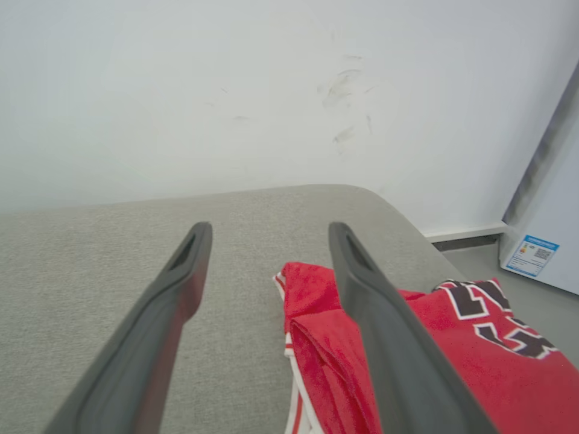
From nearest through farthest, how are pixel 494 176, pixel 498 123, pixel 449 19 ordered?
pixel 449 19, pixel 498 123, pixel 494 176

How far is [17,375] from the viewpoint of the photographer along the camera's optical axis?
193 millimetres

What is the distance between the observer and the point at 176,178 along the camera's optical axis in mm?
576

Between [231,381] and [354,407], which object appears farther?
[231,381]

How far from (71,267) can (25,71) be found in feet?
1.227

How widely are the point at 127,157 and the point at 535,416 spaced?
0.620 m

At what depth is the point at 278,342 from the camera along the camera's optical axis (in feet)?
0.774

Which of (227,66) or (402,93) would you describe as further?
(402,93)

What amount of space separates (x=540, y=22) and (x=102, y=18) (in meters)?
0.806

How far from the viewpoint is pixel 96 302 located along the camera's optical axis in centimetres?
25.0

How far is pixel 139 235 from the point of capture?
33.7 cm

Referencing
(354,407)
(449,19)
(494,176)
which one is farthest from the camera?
(494,176)

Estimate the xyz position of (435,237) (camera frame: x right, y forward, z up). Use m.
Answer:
(0.396, 0.825, -0.056)

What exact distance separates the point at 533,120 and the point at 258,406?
33.96 inches

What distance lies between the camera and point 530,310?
0.702 metres

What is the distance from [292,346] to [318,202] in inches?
9.60

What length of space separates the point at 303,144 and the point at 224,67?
20.8 centimetres

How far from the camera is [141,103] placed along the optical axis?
49.1 cm

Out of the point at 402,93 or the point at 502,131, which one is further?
the point at 502,131

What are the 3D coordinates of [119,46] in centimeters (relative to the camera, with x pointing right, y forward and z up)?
(-27.2, 44.1, 27.3)

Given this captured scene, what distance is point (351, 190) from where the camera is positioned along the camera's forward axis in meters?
0.483

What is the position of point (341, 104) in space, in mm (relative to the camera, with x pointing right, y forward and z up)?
(100, 579, 220)

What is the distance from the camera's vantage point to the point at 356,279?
0.273 feet
